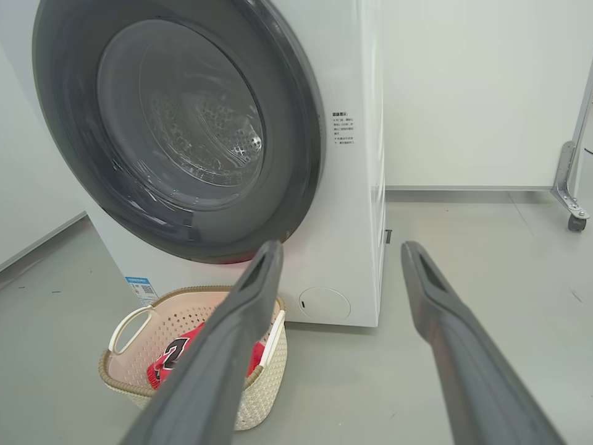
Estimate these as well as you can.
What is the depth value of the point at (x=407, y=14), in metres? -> 0.866 m.
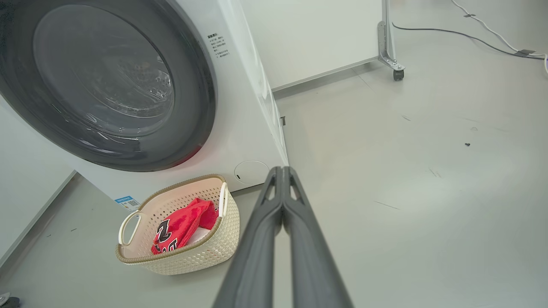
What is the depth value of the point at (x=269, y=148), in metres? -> 0.597 m.
